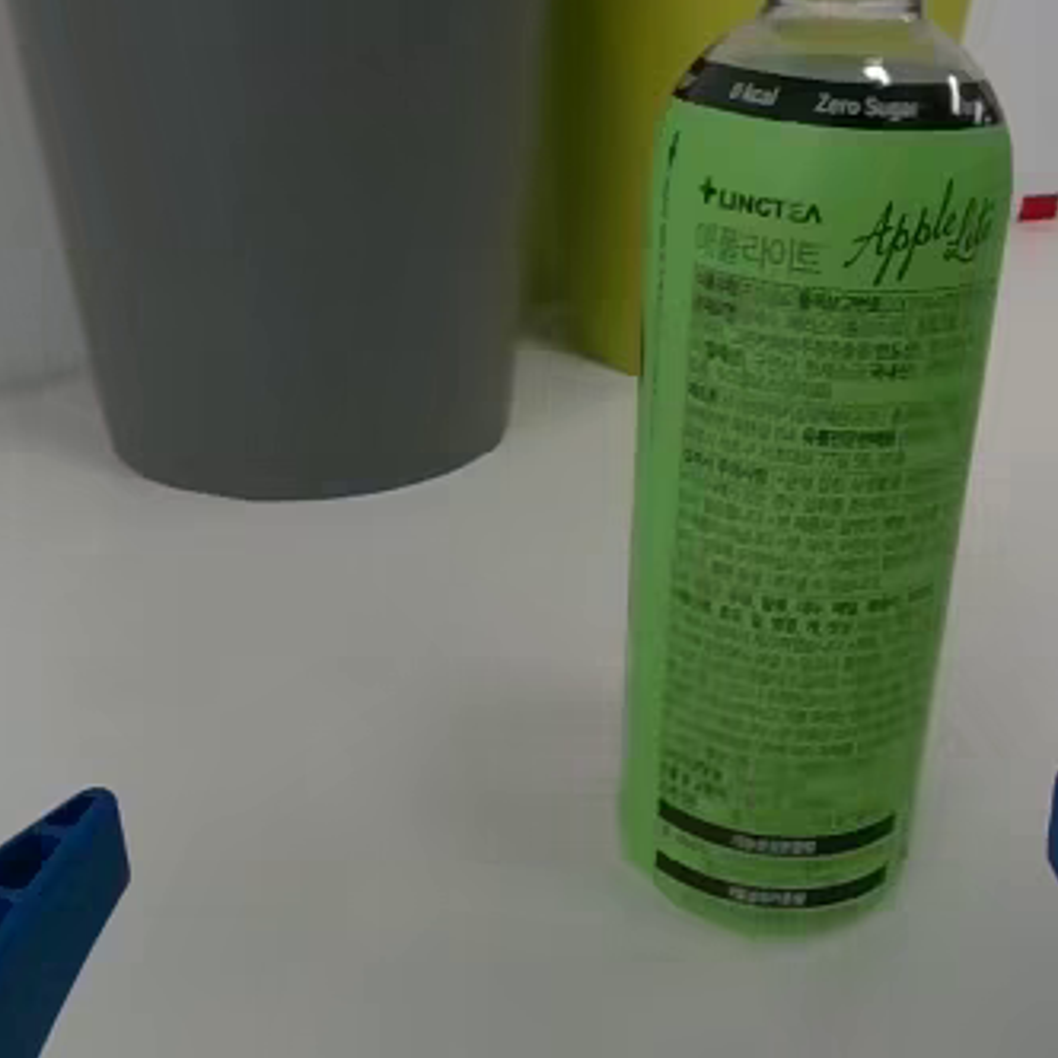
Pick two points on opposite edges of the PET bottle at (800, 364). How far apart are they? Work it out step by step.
Physical span: about 5.9 cm
Opposite edges: (642, 349), (982, 382)
Apparent span = sqrt((982 - 642)^2 + (382 - 349)^2) = 342 px
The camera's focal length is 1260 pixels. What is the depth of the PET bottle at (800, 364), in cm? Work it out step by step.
Distance from the camera = focal length * physical span / apparent span = 1260 * 5.9 / 342 = 21.7 cm
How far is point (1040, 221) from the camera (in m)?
0.88
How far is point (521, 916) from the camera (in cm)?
25.0
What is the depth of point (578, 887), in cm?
25.7
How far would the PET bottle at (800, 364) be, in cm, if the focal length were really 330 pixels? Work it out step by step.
Distance from the camera = focal length * physical span / apparent span = 330 * 5.9 / 342 = 5.7 cm
